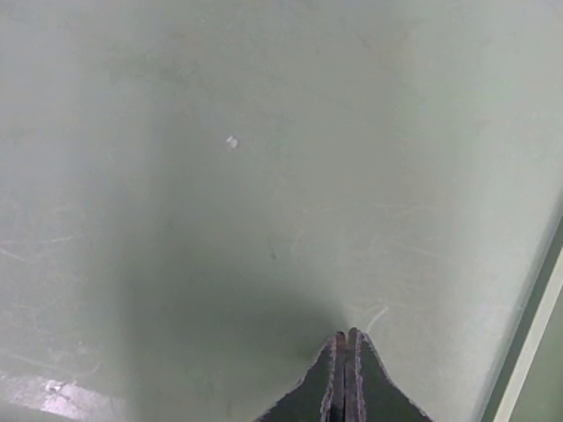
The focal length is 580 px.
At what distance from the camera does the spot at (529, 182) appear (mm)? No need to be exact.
around 158 mm
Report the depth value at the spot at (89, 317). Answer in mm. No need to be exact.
around 136 mm
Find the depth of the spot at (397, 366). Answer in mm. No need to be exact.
around 152 mm
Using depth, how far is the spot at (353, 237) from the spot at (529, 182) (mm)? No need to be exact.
around 54 mm
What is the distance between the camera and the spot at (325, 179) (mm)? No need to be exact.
around 147 mm
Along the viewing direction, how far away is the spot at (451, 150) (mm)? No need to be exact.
around 153 mm
